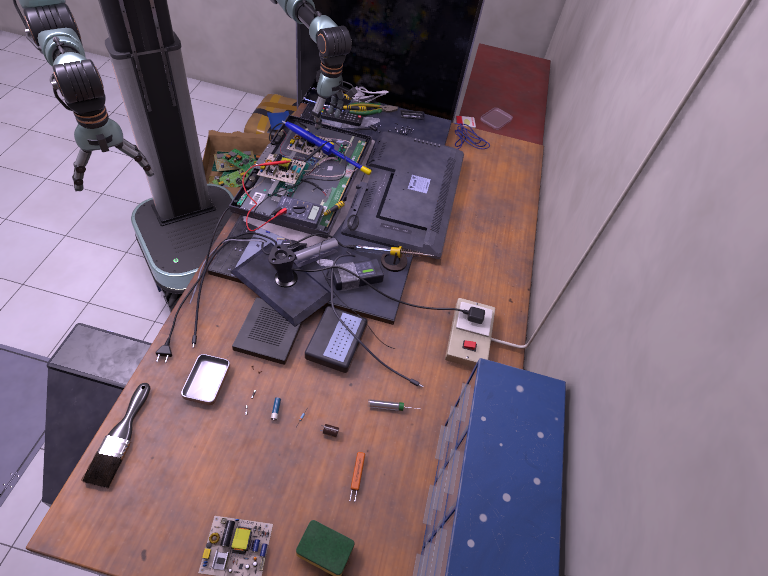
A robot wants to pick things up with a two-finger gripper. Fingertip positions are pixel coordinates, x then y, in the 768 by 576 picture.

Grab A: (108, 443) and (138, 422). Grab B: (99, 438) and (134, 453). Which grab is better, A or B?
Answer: B

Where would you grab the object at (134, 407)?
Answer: [[107, 429], [138, 436]]

